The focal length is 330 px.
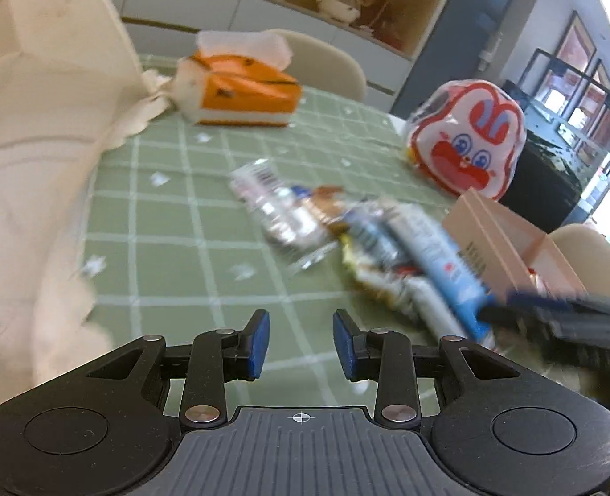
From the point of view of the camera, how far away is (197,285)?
0.665 ft

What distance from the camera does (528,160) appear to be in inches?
71.45

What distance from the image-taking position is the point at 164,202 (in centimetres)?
24.4

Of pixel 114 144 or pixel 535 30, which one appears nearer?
pixel 114 144

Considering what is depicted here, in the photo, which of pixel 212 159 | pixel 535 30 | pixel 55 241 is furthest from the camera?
pixel 535 30

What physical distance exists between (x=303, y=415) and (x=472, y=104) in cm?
55.2

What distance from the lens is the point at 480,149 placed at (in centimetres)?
48.7

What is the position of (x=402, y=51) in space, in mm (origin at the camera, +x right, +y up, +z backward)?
(448, 887, -1288)

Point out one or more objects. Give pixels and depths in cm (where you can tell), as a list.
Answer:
- red-and-white rabbit bag (468, 142): 48.4 cm
- pink box (491, 236): 33.2 cm
- orange tissue box (246, 93): 37.0 cm
- cream cloth bag (10, 142)

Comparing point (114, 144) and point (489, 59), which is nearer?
point (114, 144)

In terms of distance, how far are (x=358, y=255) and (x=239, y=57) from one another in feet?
0.968

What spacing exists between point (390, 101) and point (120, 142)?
144.3cm

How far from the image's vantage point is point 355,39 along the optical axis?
1.186 metres

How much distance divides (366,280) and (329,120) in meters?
0.401

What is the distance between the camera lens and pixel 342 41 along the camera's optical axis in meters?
1.177

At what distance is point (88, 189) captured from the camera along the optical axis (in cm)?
21.5

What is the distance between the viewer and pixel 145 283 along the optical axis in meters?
0.185

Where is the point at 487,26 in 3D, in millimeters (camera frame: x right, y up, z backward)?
(1426, 1685, -1870)
